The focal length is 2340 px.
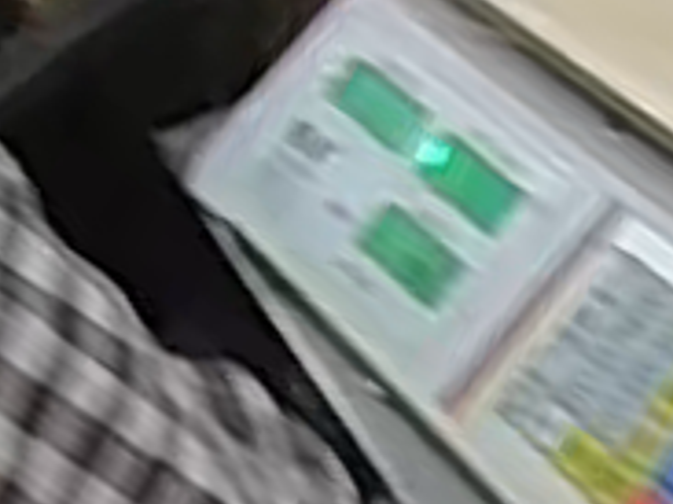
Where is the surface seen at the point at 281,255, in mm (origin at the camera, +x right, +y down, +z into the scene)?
(-21, 1, 908)

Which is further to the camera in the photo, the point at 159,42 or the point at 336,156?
the point at 159,42

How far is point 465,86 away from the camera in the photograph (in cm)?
86.9

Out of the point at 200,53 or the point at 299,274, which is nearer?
the point at 299,274

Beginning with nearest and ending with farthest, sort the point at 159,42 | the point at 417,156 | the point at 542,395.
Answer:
the point at 542,395
the point at 417,156
the point at 159,42

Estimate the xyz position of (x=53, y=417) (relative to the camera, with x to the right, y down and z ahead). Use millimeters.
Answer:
(-48, 28, 402)

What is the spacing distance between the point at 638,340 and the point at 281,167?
21.1 centimetres

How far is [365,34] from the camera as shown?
91.1 centimetres

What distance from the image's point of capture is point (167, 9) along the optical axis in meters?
1.022

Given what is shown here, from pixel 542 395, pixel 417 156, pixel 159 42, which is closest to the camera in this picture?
pixel 542 395

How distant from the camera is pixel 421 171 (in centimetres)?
86.3

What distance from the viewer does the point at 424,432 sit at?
2.692ft

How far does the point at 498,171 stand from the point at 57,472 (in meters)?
0.453

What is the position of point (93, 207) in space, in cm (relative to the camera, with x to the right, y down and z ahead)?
(-10.6, -2.0, 103.8)

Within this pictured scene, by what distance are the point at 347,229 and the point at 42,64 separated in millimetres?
161

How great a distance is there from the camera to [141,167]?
3.488 feet

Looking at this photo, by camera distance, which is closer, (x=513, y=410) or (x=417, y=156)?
(x=513, y=410)

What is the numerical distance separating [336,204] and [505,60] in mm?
88

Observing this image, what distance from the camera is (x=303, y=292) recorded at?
899 millimetres

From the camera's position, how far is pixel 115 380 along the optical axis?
0.411 metres

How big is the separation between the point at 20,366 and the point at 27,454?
0.015m

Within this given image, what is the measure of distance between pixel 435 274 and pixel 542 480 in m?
0.104

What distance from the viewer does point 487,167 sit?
0.845 meters
